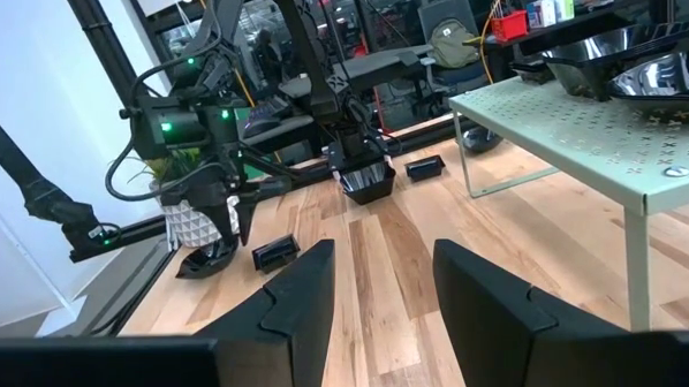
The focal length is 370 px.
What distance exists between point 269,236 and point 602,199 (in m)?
0.447

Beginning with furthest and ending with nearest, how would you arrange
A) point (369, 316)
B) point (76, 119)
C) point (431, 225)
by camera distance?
point (76, 119) → point (431, 225) → point (369, 316)

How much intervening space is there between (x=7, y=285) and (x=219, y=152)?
10.281 ft

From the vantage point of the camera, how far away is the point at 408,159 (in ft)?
2.322

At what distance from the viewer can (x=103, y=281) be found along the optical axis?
2839 mm

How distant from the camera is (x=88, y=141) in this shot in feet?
9.314

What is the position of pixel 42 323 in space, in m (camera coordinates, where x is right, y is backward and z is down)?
(-2.030, -2.554, 0.871)

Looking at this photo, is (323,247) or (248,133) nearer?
(323,247)

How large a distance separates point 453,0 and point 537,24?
4.075 feet

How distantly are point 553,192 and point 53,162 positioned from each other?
3197 mm

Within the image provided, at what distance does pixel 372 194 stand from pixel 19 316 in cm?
333.6

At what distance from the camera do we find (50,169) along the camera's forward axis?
8.653 ft

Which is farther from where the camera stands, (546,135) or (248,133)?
(248,133)

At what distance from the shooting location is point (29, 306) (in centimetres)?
272.0

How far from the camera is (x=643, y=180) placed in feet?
0.579

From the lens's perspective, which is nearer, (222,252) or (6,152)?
(222,252)

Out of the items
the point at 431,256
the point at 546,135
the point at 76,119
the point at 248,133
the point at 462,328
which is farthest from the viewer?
the point at 76,119

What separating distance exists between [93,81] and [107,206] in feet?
3.172

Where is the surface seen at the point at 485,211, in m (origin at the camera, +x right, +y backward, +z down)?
(0.173, -0.455, 0.022)

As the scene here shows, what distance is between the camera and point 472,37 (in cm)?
308.4

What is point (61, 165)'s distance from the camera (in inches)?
106.09

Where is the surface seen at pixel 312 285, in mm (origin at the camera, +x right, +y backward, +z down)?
(-6, -76, 18)

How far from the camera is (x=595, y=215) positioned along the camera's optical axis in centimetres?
37.8
